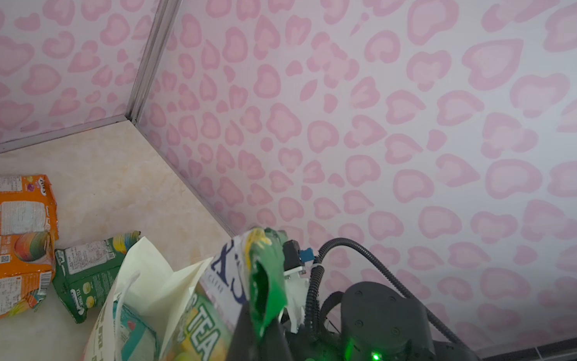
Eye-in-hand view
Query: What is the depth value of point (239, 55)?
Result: That's 22.8in.
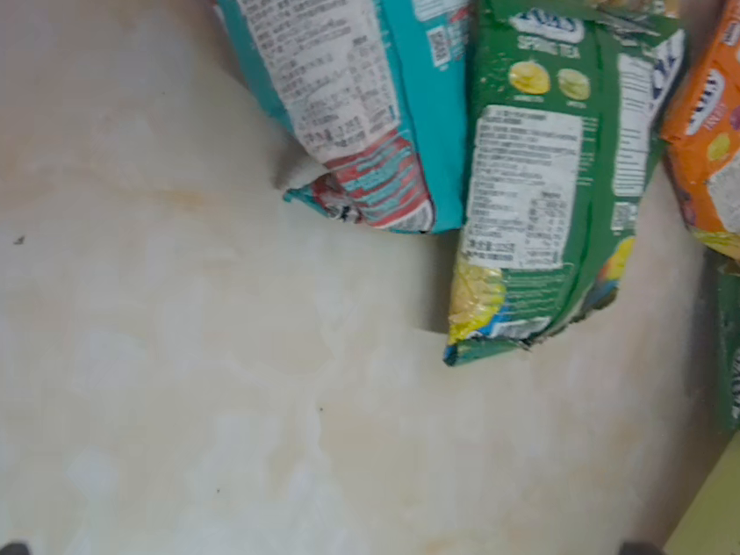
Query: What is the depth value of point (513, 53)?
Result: That's 9.0in.
